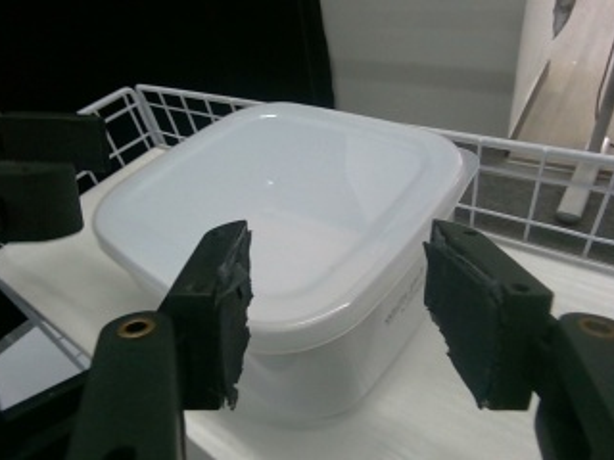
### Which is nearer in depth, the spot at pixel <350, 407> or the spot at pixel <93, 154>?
The spot at pixel <350, 407>

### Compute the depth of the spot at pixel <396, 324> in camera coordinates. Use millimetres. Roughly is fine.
146 millimeters

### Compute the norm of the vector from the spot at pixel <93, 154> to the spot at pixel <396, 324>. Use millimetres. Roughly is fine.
142 millimeters

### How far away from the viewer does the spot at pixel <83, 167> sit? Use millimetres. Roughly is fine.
177 millimeters

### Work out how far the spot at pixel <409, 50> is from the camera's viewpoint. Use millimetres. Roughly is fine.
1619 millimeters

